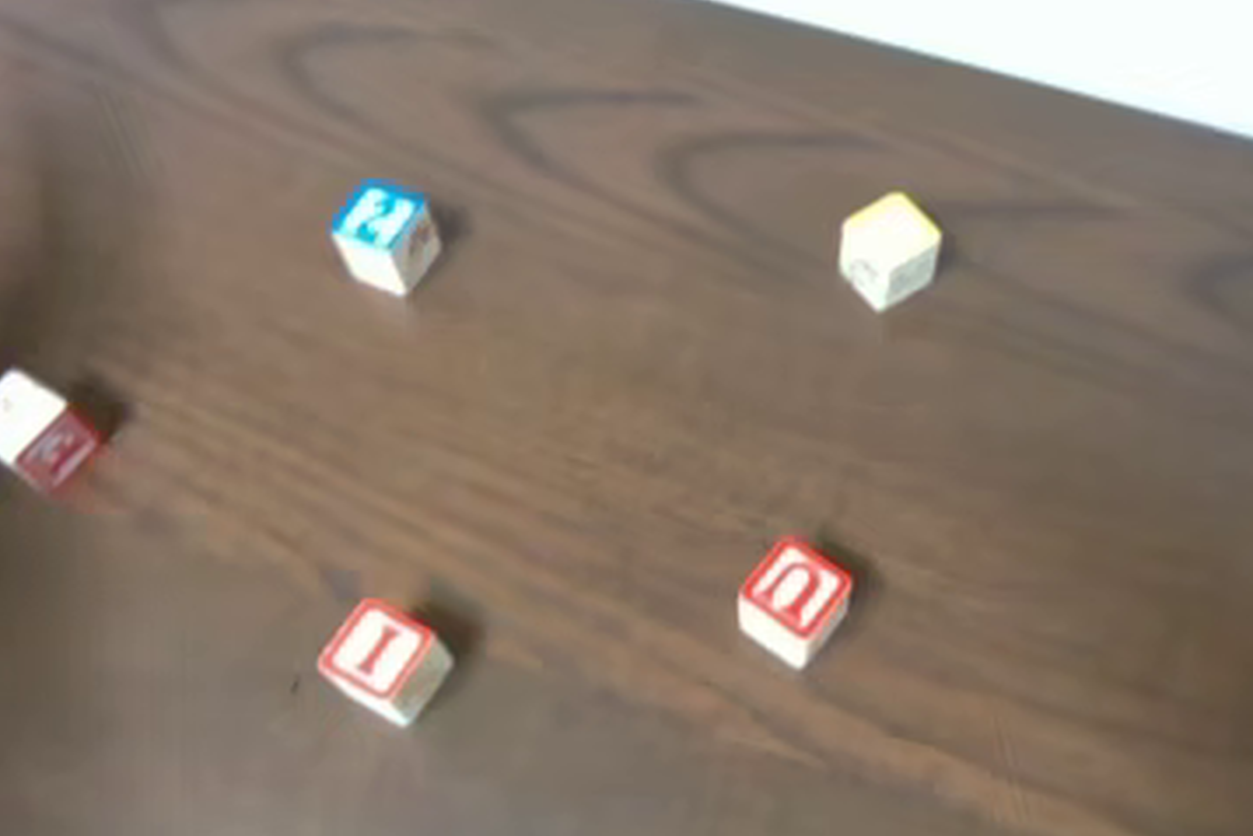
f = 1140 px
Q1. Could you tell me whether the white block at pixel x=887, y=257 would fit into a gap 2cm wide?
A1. nope

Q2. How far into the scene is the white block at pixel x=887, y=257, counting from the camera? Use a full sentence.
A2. From the viewpoint of this photo, the white block at pixel x=887, y=257 is 46.3cm away.

